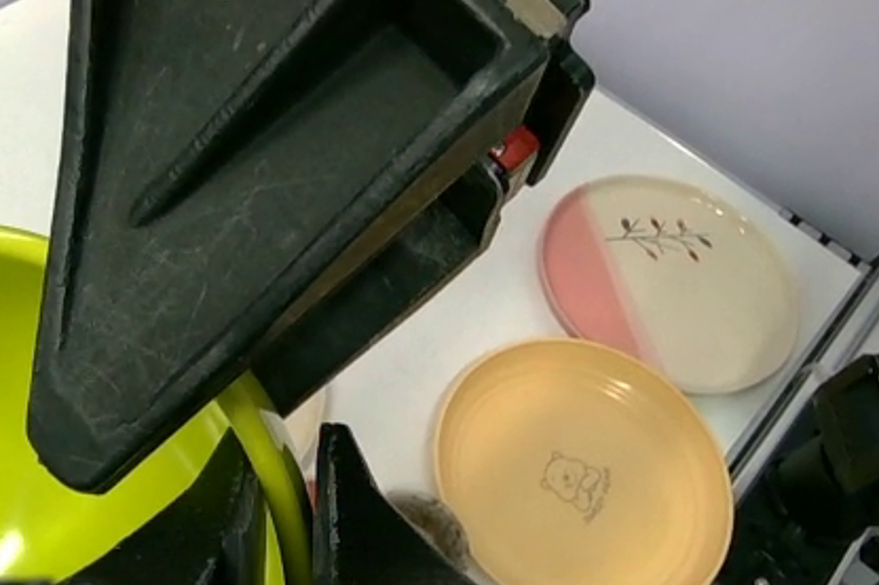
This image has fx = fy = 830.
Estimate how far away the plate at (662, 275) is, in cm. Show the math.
Real span ~ 21.1 cm
Edges: (550, 217), (795, 342)
Apparent span = sqrt((795 - 550)**2 + (342 - 217)**2) = 275 px
Distance from the camera = focal length * real span / apparent span = 830 * 21.1 / 275 = 63.7 cm
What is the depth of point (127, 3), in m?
0.113
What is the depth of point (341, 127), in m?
0.107
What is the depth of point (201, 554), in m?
0.087
